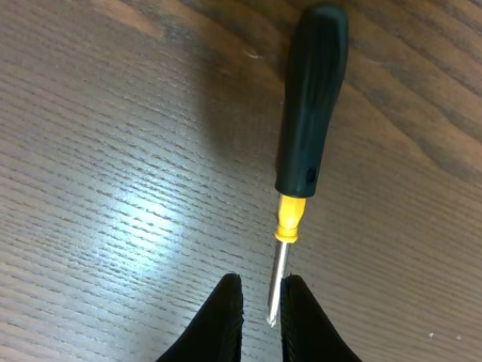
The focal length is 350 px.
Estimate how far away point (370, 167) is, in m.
0.165
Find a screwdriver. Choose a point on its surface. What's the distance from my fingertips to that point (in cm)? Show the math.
Where the fingertips would meet: at (261, 293), depth ≈ 9.5 cm
Screwdriver: at (318, 53), depth ≈ 13.2 cm
Ahead = object depth − fingertip depth = 13.2 − 9.5 = 3.7 cm
Right of the fingertips ≈ 2.1 cm
Down from the fingertips ≈ -7.8 cm
Total distance = √(ahead² + right² + down²) = √(3.7² + 2.1² + (-7.8)²) = 8.9 cm
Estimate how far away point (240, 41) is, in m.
0.143
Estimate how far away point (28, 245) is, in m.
0.158
